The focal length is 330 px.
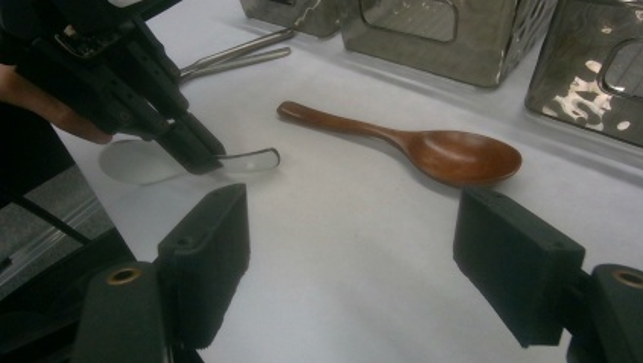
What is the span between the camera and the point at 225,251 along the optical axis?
79 millimetres

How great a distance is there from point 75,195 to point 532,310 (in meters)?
1.639

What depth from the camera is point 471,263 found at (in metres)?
0.093

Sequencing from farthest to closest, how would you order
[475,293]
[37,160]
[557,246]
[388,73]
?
[37,160]
[388,73]
[475,293]
[557,246]

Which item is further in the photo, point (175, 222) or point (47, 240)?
point (47, 240)

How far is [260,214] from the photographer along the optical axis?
0.221 metres

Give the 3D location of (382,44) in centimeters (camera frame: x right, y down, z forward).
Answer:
(5.2, -11.7, 28.2)

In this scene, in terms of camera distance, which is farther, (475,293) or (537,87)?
(537,87)

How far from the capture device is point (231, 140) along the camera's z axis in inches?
10.84

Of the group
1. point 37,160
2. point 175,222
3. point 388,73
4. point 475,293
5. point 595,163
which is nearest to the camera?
point 475,293

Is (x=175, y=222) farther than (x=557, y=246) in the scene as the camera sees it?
Yes

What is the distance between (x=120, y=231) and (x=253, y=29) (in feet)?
0.898

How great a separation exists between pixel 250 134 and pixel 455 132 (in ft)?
0.520

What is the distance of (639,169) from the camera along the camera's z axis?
7.19 inches

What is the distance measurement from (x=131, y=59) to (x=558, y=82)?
25.8cm

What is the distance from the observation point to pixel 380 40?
0.279 metres

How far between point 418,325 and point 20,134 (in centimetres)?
155.0

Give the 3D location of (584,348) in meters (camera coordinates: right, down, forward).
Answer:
(0.050, 0.032, 0.062)

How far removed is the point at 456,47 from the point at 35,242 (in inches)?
64.23

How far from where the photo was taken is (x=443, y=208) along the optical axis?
0.639ft

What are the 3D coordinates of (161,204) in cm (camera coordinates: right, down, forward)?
(-11.9, 1.7, 24.7)

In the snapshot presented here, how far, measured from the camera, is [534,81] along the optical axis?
8.17 inches

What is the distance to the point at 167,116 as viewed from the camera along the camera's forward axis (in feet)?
0.742
